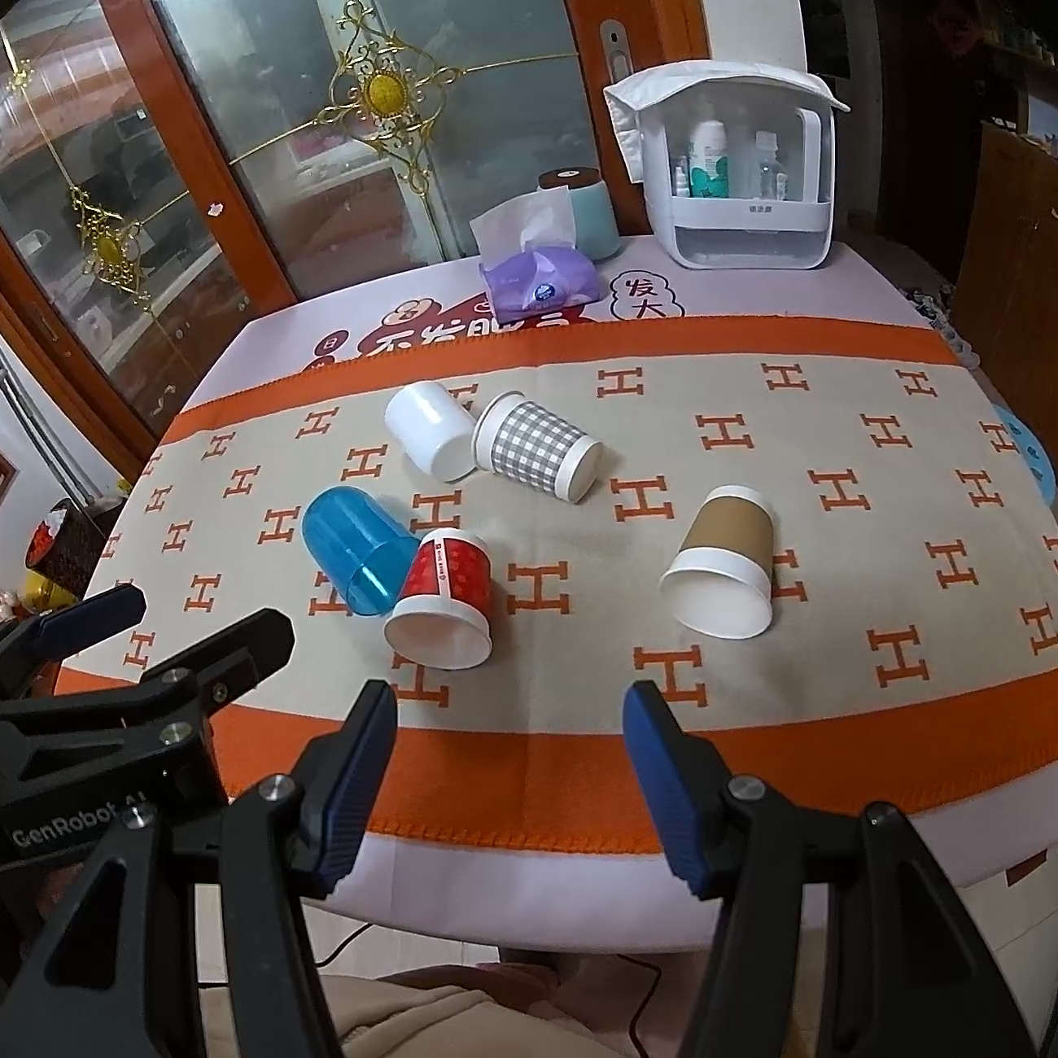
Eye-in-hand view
**To reach the brown paper cup located at (713, 608) from the image centre, should the gripper move away from or towards the image's right edge?**
Towards

**Looking through the camera, which side of the brown paper cup located at (713, 608) does the white cup located at (433, 427) not sit on, left or right?**
Right

